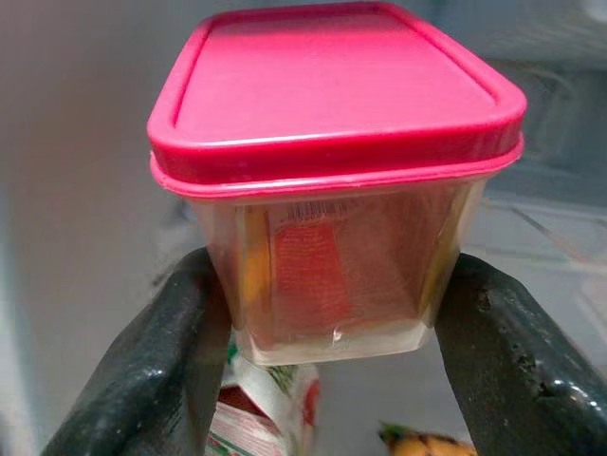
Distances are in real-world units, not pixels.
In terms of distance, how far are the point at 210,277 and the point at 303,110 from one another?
0.04m

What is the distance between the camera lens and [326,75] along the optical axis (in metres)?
0.08

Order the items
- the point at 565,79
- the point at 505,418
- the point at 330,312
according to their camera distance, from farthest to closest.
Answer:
the point at 565,79 > the point at 330,312 > the point at 505,418

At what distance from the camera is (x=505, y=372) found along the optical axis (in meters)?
0.06

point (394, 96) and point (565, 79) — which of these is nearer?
point (394, 96)

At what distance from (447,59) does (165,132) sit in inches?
2.46

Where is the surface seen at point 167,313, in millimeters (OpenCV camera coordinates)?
(-23, 15, 65)

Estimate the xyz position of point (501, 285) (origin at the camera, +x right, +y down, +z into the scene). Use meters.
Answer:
(0.036, 0.012, 0.071)

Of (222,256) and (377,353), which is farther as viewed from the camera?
(377,353)

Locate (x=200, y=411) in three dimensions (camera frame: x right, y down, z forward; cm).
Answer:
(-1.8, 3.3, 6.6)

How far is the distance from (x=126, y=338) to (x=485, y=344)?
0.203 feet

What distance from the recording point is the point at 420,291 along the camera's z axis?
87mm

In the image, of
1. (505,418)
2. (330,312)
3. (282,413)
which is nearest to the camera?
(505,418)

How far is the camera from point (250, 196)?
0.06m

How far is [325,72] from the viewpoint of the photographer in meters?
0.08

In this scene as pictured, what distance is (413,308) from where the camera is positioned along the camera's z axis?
91 millimetres

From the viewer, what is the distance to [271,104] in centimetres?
6.8

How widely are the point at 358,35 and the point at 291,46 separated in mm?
18

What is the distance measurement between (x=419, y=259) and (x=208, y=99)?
0.05 metres

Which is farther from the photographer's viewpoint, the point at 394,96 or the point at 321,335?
the point at 321,335

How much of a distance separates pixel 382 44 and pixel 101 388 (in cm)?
9.1

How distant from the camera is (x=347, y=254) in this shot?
0.266 ft

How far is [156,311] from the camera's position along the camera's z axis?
66mm
